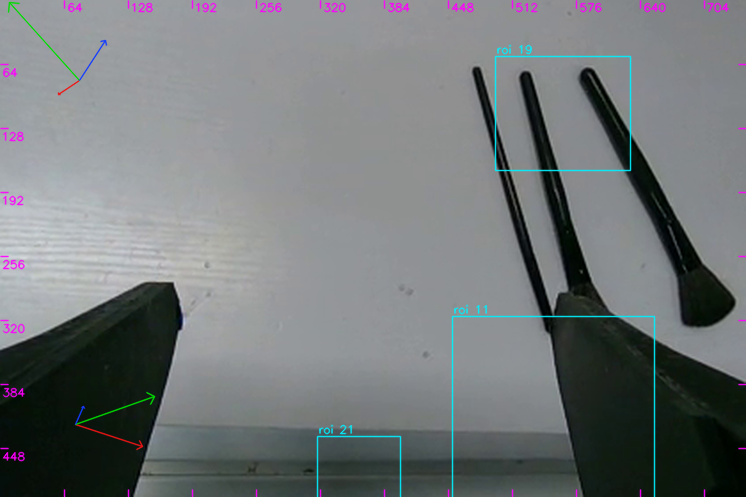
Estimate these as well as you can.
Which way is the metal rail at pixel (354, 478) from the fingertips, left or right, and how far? 1.5 centimetres to the left or so.
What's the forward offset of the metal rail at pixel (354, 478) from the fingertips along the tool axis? Estimated 6.5 centimetres.
